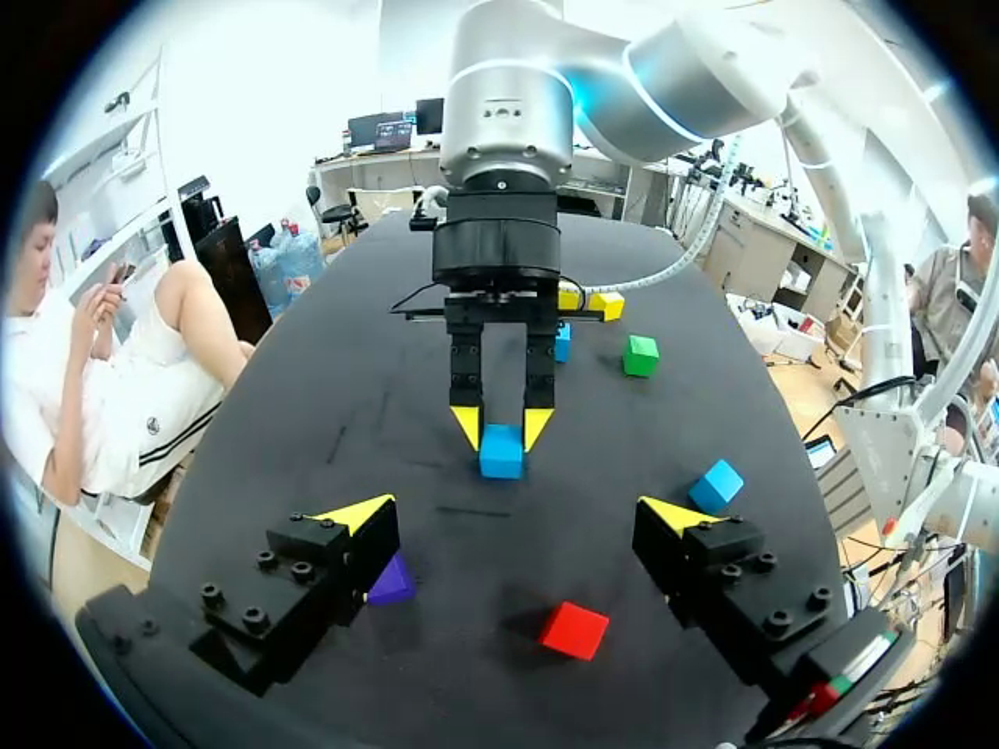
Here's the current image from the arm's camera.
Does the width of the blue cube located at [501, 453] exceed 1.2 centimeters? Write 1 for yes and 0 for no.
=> 1
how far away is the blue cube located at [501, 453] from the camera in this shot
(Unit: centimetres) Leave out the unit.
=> 22.9
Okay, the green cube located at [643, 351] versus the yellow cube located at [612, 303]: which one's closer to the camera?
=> green cube
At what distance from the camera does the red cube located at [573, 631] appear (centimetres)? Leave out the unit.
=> 14.6
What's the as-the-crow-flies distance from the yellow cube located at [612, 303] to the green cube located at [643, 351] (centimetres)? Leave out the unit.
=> 9.1
